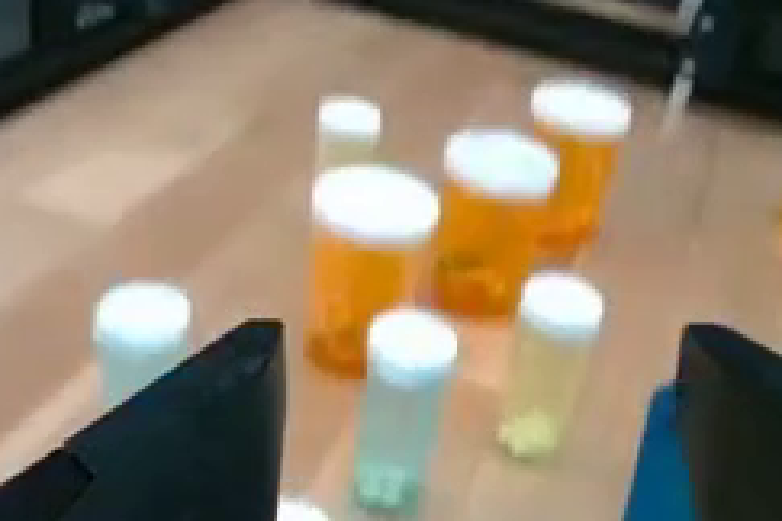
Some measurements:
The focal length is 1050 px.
Is the breadth of the white cap at [368, 201] smaller than 10 cm?
A: No
B: Yes
Answer: B
Distance of the white cap at [368, 201] from the lens?
A: 71.9 cm
B: 36.0 cm
Answer: B
